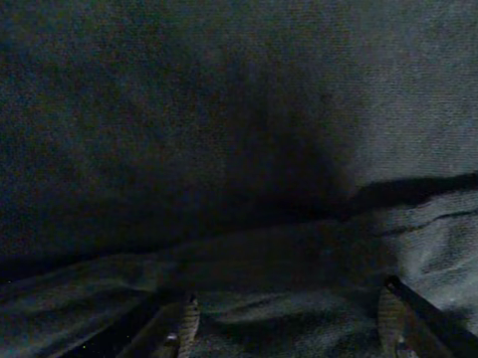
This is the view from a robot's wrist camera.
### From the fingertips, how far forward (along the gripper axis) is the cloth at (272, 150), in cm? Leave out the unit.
1.1

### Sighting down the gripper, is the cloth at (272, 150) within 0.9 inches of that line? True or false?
False

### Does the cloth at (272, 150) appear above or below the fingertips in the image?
Above

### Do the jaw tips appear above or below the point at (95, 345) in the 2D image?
Above

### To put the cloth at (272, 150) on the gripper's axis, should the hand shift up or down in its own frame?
up

